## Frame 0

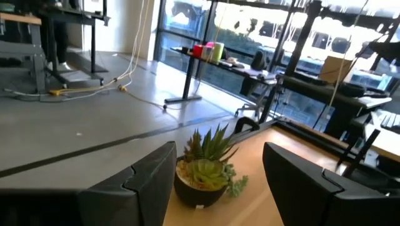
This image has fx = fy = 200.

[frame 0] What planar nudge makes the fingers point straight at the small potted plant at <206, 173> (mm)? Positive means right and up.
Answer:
-3, -146
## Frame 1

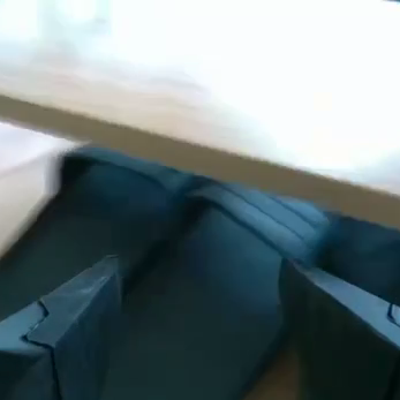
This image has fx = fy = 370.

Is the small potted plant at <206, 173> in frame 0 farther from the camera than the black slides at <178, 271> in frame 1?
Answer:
Yes.
